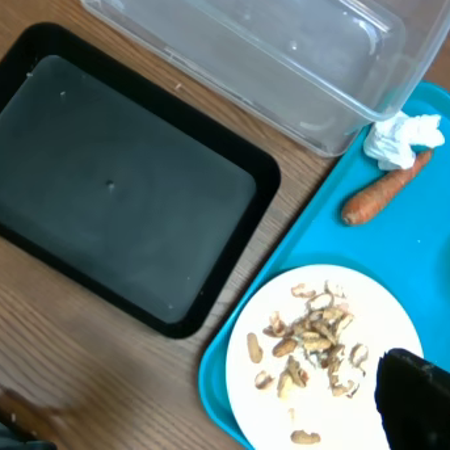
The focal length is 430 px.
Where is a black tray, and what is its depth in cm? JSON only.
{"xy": [76, 159], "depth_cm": 39.9}
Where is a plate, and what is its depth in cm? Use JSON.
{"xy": [341, 417], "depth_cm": 38.3}
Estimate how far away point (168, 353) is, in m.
0.381
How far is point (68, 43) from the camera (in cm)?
40.1
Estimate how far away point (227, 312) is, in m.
0.393
